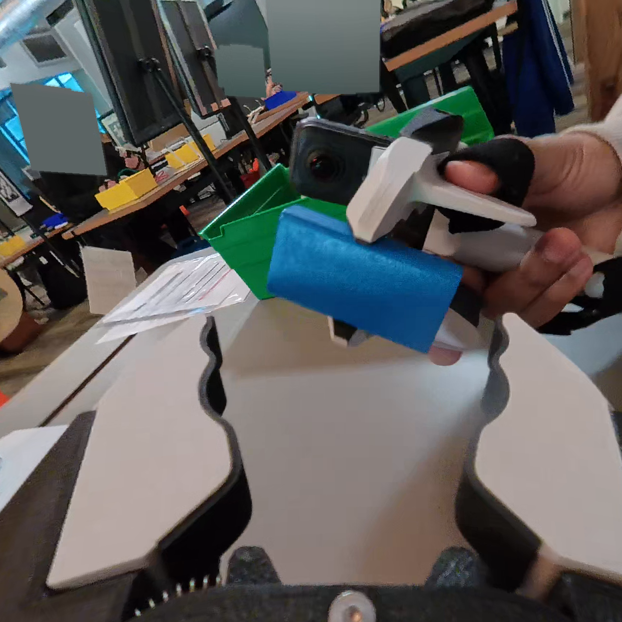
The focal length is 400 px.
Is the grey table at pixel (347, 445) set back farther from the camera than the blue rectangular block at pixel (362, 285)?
yes
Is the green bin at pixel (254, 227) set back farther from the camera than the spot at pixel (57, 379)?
no
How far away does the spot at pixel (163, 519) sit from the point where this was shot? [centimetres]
Roughly 6.6 cm from the viewpoint.
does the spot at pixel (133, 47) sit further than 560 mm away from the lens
yes
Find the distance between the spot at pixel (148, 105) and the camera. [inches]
The spot at pixel (148, 105) sits about 44.6 in away.
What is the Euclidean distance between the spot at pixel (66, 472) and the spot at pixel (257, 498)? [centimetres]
20.1 cm or so.
